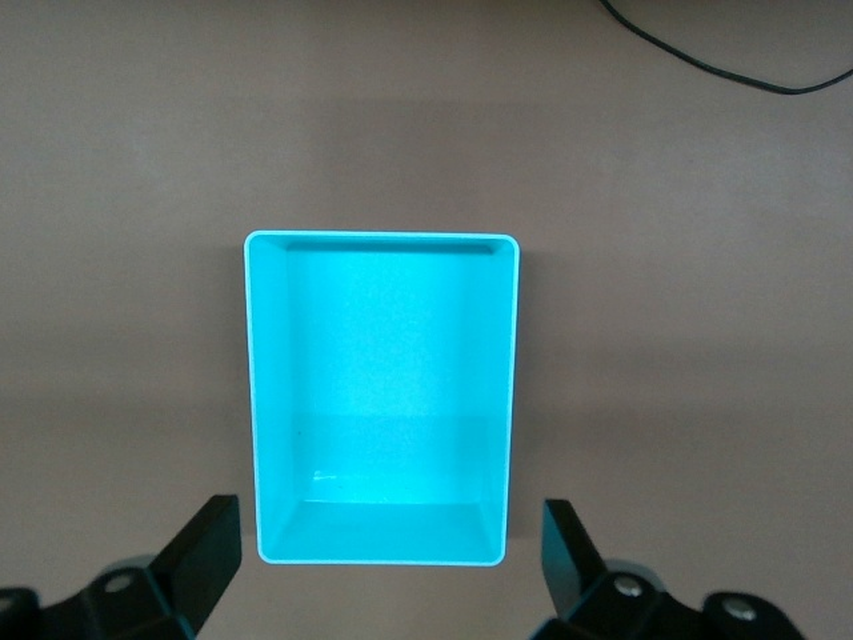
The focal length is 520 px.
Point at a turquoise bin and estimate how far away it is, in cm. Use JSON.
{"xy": [383, 332], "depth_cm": 56.2}
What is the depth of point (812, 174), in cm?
54.3
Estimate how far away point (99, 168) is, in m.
0.536
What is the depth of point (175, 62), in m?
0.521
